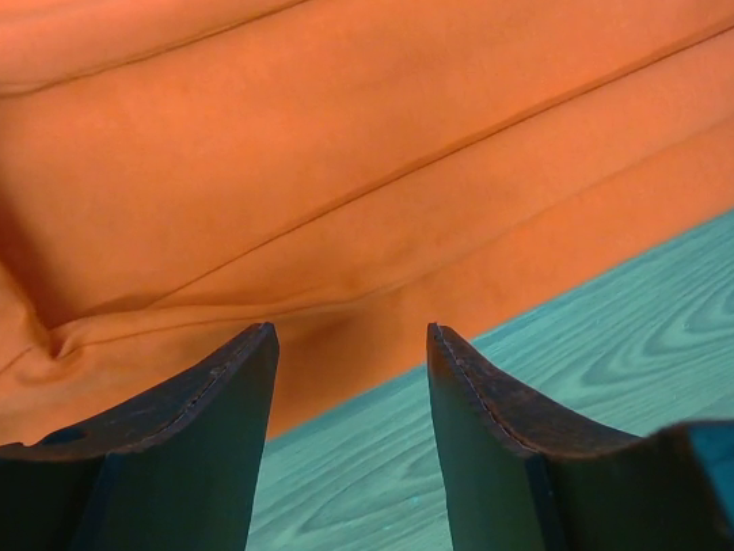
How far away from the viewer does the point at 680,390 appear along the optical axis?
0.227m

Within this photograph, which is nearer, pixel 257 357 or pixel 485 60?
pixel 257 357

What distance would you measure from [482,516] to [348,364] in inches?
4.17

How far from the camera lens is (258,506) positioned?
19.4 centimetres

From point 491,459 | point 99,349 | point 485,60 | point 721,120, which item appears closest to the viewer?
point 491,459

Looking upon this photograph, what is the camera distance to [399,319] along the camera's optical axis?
0.182m

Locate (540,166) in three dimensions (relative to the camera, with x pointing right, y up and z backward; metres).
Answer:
(0.059, 0.037, -0.180)

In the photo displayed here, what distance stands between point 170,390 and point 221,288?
0.232 ft

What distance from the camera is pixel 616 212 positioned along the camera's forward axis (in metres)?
0.193

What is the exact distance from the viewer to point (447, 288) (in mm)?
185

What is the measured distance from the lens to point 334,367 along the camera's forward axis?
180 mm

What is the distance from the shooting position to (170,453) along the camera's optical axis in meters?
0.073

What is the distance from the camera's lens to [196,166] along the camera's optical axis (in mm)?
157

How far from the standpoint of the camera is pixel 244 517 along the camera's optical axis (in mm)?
115

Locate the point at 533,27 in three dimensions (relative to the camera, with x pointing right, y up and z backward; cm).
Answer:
(5.4, 8.1, -17.1)

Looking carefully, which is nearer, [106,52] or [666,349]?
[106,52]

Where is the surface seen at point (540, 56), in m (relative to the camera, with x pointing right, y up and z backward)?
(0.057, 0.072, -0.174)

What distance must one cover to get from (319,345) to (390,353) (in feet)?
0.084

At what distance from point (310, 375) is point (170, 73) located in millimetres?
102

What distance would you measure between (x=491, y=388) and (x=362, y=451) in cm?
11.5

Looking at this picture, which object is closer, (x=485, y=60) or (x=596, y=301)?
(x=485, y=60)

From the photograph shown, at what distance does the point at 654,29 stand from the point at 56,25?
18.6 centimetres

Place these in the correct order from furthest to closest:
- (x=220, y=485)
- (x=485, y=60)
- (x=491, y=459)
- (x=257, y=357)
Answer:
(x=485, y=60)
(x=257, y=357)
(x=220, y=485)
(x=491, y=459)
